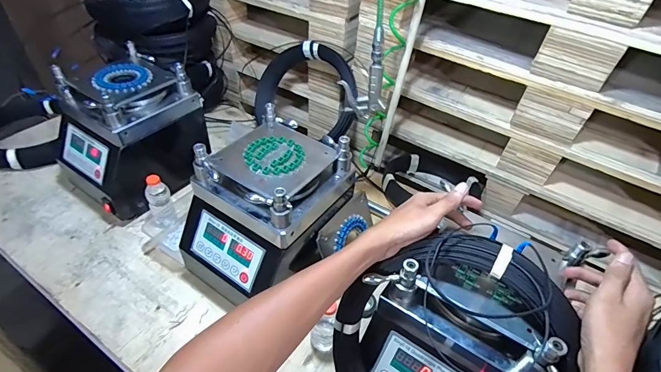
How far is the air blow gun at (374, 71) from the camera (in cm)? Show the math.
Opposite edges: (378, 24), (381, 112)
Physical size ≈ 17.0 cm
Size in pixels = √((381 − 378)² + (112 − 24)²) = 88 px
Focal length ≈ 360 px
Distance from the camera = focal length × physical size / size in pixels = 360 × 17.0 / 88 = 69.5 cm
